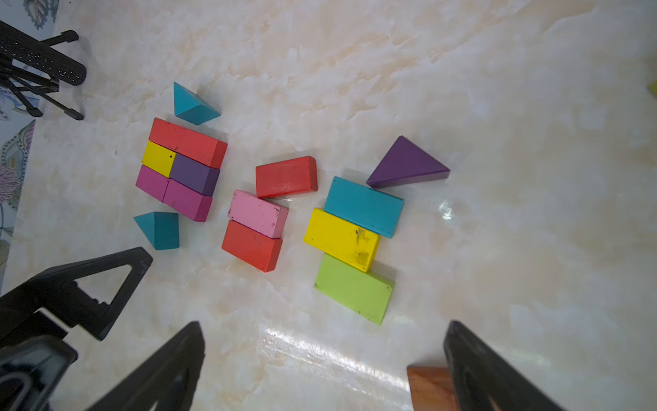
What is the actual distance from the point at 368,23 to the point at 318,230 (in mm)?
186

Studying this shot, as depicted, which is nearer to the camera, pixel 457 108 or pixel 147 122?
pixel 457 108

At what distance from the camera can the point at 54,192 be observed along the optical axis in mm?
424

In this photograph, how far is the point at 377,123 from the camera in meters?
0.22

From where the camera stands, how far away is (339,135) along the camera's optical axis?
0.23 m

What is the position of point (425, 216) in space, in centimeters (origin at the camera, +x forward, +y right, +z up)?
(19.9, 7.6, -0.7)

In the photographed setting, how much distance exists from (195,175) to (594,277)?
0.35 metres

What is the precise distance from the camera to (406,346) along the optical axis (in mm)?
197

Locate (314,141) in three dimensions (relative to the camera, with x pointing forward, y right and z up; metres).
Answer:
(0.241, -0.015, 0.059)

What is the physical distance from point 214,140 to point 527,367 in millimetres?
323

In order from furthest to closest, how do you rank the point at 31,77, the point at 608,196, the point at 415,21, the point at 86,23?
the point at 86,23, the point at 31,77, the point at 415,21, the point at 608,196

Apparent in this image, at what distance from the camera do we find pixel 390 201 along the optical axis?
0.634 feet

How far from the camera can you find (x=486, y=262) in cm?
18.1

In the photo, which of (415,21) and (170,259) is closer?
(415,21)

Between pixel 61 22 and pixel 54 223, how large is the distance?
1.245 feet

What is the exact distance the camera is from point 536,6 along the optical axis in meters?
0.18

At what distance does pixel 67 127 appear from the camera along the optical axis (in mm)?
424

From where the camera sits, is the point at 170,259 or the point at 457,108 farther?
the point at 170,259

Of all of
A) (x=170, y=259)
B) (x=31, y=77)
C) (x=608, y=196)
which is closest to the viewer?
(x=608, y=196)

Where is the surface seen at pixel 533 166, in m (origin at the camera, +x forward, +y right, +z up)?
(0.175, 0.142, 0.026)

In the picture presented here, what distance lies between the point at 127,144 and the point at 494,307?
0.47 meters

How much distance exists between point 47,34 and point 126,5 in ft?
1.08

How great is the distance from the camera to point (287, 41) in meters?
0.26
